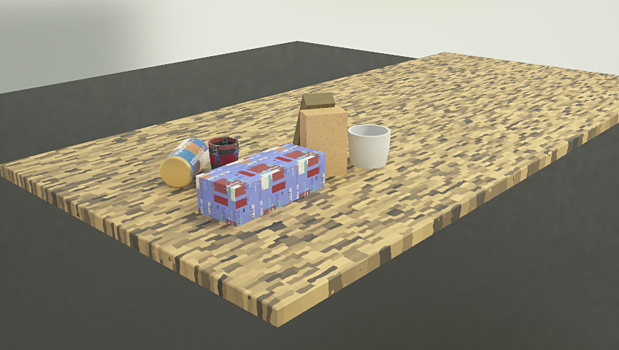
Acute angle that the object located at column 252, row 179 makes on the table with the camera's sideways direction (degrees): 50 deg
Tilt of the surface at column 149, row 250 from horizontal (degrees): 90 deg
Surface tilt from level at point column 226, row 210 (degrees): 90 deg
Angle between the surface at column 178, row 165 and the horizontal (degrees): 90 deg
